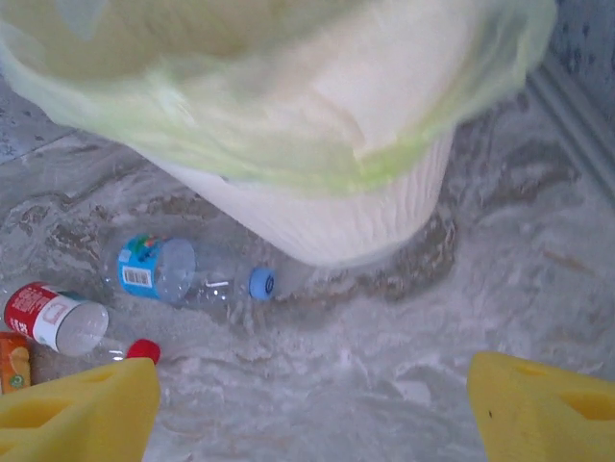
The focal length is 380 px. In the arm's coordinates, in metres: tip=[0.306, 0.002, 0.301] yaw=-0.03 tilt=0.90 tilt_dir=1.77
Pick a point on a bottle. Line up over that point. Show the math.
Bottle: at (54, 317)
Spot straight below the gripper: (398, 391)
Gap right in the picture ≈ -0.351 m
Gap up in the picture ≈ 0.079 m
Picture right, in the arm's axes = (cos(yaw), sin(yaw)) = (cos(-0.03), sin(-0.03)) = (1.000, -0.030)
Picture up, in the arm's axes = (-sin(yaw), cos(yaw)) = (0.030, 1.000)
Move = gap right * picture right + gap up * picture up = -0.351 * (1.000, -0.030) + 0.079 * (0.030, 1.000) = (-0.349, 0.090) m
New position = tip + move = (0.306, 0.002) + (-0.349, 0.090) = (-0.043, 0.092) m
Distance to move = sqrt((-0.349)^2 + 0.090^2) = 0.360 m
Lined up already (within 0.02 m)? 0.360 >= 0.02, so no
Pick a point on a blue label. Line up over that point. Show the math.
Blue label: at (137, 259)
Spot straight below the gripper: (398, 391)
Gap right in the picture ≈ -0.247 m
Gap up in the picture ≈ 0.131 m
Picture right, in the arm's axes = (cos(yaw), sin(yaw)) = (cos(-0.03), sin(-0.03)) = (1.000, -0.030)
Picture up, in the arm's axes = (-sin(yaw), cos(yaw)) = (0.030, 1.000)
Move = gap right * picture right + gap up * picture up = -0.247 * (1.000, -0.030) + 0.131 * (0.030, 1.000) = (-0.243, 0.138) m
New position = tip + move = (0.306, 0.002) + (-0.243, 0.138) = (0.063, 0.140) m
Distance to move = sqrt((-0.243)^2 + 0.138^2) = 0.279 m
Lined up already (within 0.02 m)? 0.279 >= 0.02, so no
